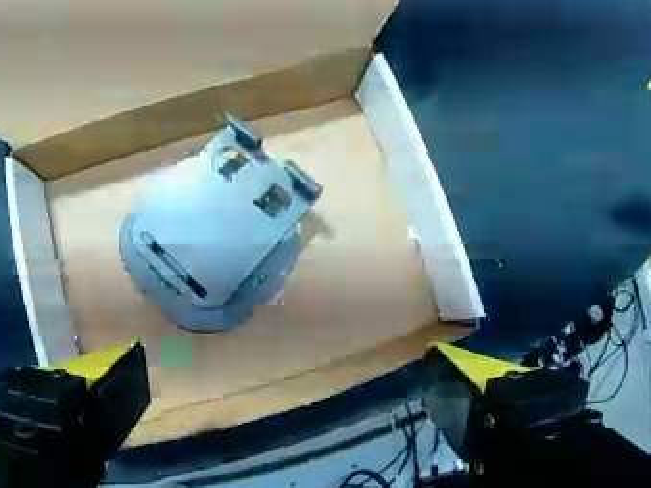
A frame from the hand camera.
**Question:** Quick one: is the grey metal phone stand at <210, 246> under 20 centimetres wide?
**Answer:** Yep.

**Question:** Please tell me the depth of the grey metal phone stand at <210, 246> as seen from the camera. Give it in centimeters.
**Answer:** Roughly 18.1 centimetres.

